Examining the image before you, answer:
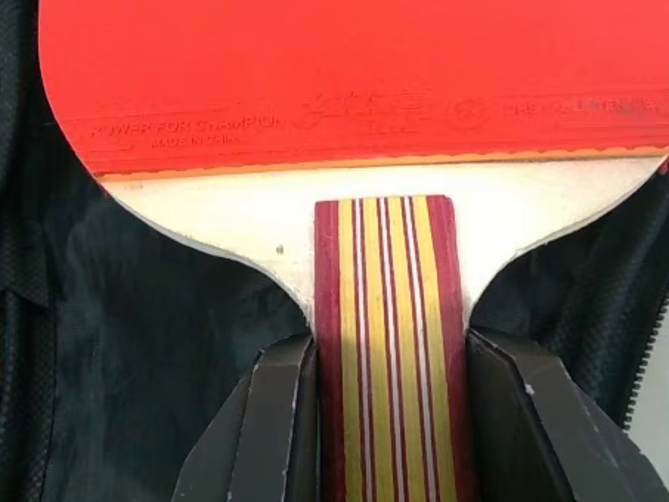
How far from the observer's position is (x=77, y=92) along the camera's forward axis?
115mm

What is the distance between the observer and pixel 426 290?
94 millimetres

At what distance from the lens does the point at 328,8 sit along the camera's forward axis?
11.8cm

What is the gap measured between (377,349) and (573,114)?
6.0 centimetres

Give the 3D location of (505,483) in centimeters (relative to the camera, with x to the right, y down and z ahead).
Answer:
(2.1, 2.9, 7.1)

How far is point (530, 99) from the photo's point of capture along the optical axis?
0.113 m

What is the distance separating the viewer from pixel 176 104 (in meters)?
0.114

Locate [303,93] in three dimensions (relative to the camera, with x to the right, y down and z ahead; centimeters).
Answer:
(-0.6, -3.0, 11.4)

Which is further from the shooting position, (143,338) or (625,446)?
(143,338)

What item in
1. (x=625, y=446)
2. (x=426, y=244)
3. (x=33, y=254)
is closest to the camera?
(x=625, y=446)

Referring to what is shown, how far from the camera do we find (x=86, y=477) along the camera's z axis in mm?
123

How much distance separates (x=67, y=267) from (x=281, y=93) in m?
0.068

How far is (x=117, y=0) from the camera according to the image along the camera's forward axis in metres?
0.120

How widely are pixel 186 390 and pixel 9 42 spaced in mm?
96

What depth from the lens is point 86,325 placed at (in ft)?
0.438

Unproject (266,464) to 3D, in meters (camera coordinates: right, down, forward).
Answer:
(-0.007, 0.023, 0.062)

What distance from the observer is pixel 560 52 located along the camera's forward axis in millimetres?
115

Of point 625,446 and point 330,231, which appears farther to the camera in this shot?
point 330,231

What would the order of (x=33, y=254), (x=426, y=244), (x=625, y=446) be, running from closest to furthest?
(x=625, y=446) → (x=426, y=244) → (x=33, y=254)

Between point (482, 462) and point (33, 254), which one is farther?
point (33, 254)

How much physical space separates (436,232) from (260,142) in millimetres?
37

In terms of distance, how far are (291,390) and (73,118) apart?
0.248 feet
